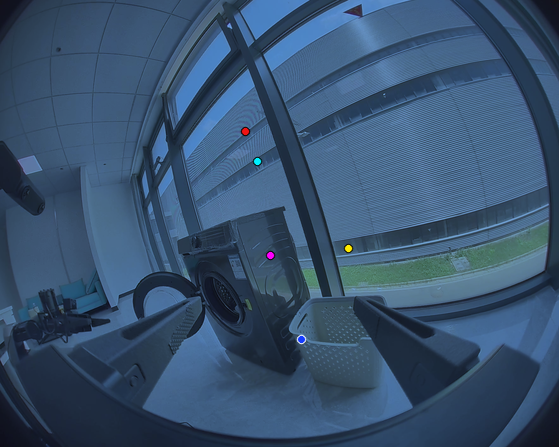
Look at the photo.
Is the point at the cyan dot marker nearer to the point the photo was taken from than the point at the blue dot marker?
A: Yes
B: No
B
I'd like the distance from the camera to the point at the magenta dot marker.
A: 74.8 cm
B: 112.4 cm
A
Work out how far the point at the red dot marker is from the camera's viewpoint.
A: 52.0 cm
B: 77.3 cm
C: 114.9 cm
C
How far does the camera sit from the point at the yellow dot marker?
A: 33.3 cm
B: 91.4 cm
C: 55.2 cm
B
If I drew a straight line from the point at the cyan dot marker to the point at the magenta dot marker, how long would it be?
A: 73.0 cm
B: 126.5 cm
A
